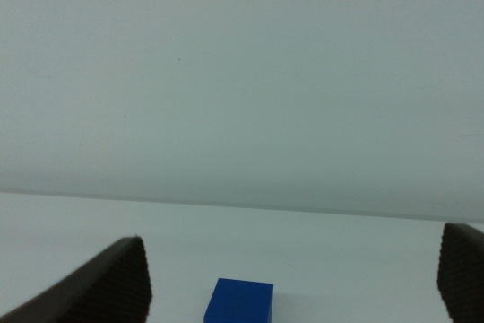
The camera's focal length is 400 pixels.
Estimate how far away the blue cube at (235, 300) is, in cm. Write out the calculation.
Physical size ≈ 5.6 cm
Edges: (211, 300), (272, 300)
Size in pixels = 272 - 211 = 61 px
Depth = focal length · physical size / size in pixels = 400 · 5.6 / 61 = 36.7 cm
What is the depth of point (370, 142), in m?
0.621
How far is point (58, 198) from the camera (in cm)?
60.0
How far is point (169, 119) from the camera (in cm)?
61.0
